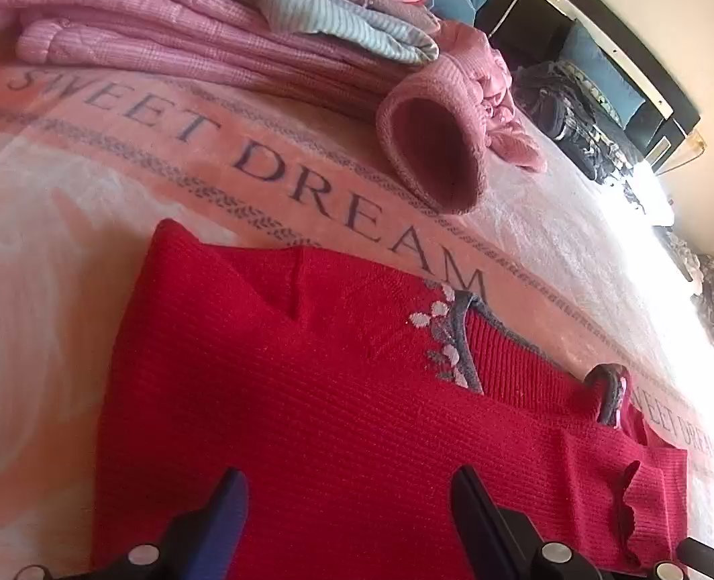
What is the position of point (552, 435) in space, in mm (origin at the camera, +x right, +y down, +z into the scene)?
(121, 84, 221)

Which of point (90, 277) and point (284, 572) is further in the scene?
point (90, 277)

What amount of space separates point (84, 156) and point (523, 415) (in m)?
0.299

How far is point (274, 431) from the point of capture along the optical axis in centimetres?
13.9

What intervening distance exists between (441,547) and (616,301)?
493 mm

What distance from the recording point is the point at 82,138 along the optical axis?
0.200m

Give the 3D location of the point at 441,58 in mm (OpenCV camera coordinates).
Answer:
(80, -227, 349)

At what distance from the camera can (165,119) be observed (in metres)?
0.245

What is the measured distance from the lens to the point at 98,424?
12.3cm

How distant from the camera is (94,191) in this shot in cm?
18.3

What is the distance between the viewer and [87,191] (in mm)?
180

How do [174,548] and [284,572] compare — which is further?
[284,572]

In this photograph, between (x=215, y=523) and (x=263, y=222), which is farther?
(x=263, y=222)

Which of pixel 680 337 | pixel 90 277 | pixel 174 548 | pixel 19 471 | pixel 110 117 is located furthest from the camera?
pixel 680 337

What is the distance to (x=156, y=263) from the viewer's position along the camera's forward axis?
15.2 centimetres

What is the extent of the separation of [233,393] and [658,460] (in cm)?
36.9

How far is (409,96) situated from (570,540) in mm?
309

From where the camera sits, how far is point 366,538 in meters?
0.135

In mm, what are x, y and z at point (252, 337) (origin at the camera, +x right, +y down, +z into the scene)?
(-41, 18, 157)

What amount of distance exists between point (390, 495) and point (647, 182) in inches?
59.68

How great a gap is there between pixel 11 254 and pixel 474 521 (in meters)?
0.208

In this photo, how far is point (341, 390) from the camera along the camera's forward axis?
161 mm

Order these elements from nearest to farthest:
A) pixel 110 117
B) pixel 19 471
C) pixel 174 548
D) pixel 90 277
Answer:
pixel 174 548
pixel 19 471
pixel 90 277
pixel 110 117
